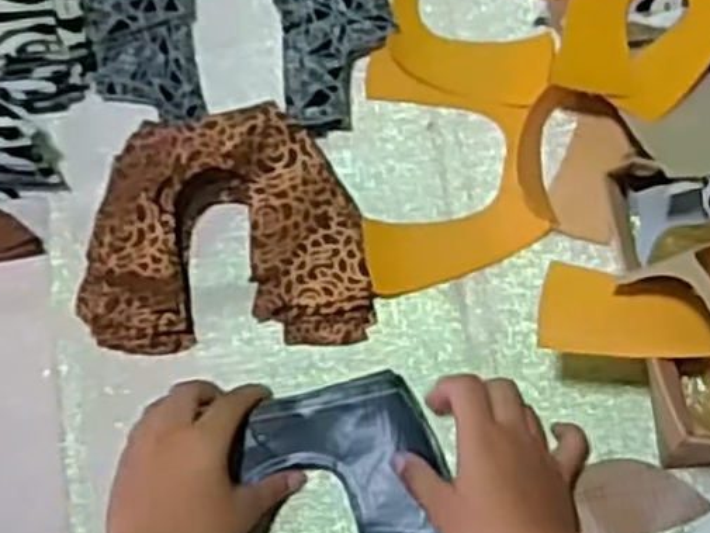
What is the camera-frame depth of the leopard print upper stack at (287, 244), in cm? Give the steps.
Edge pixels: (76, 295), (374, 295)
Physical size parallel to the image plane ≈ 18.6 cm
Apparent size = 374 − 76 = 298 px
Focal length ≈ 1010 px
Depth = focal length × physical size ÷ apparent size = 1010 × 18.6 ÷ 298 = 63.0 cm
